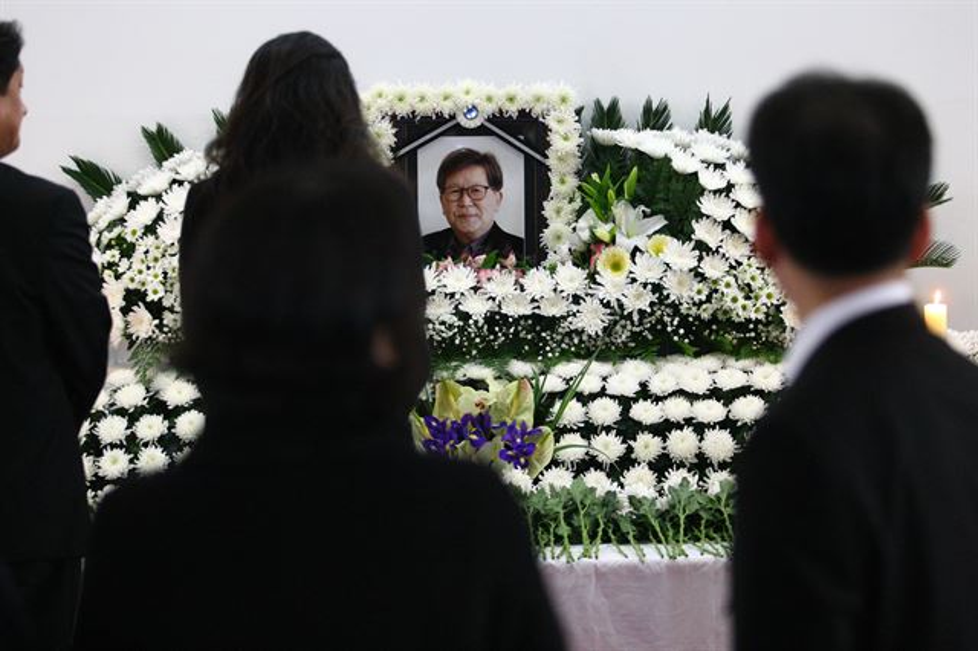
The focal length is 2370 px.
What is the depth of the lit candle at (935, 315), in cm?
643.0
